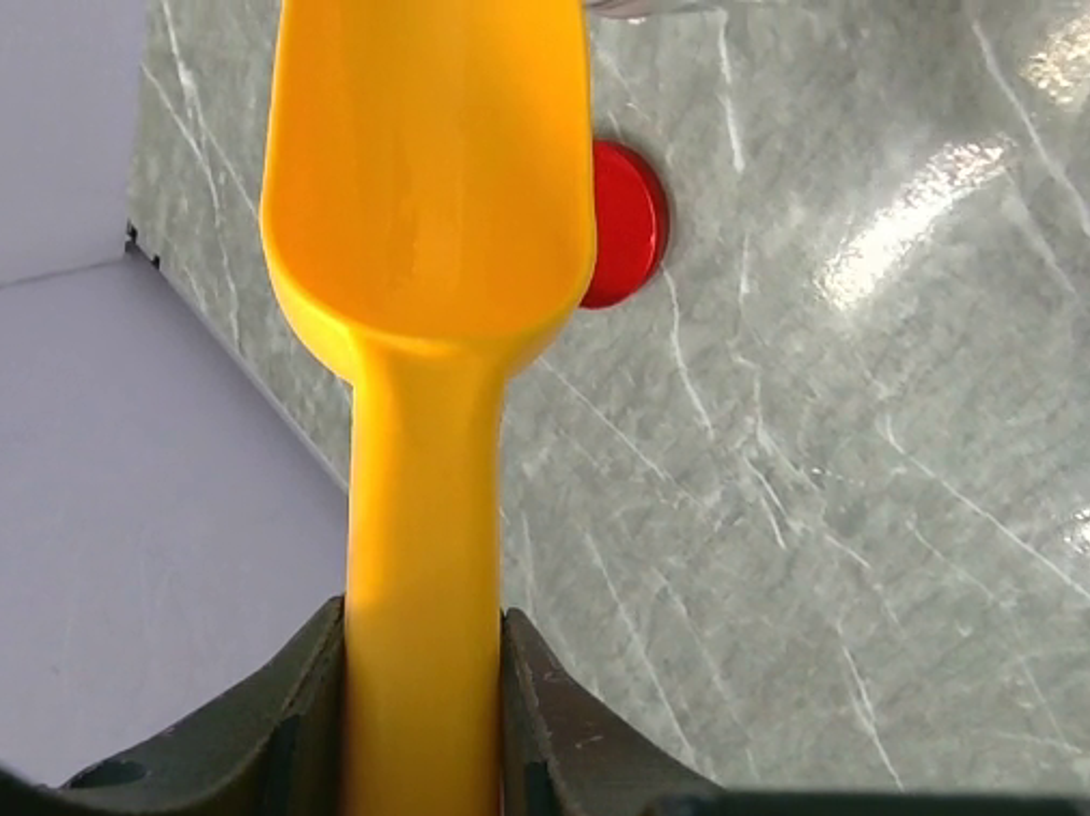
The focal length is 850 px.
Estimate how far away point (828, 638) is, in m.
0.355
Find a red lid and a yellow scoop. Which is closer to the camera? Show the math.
Red lid: at (630, 205), depth ≈ 32.1 cm
Yellow scoop: at (429, 177), depth ≈ 15.2 cm
Depths: 15.2 < 32.1
Closer to the camera: yellow scoop
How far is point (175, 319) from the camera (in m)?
0.636
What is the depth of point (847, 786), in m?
0.385
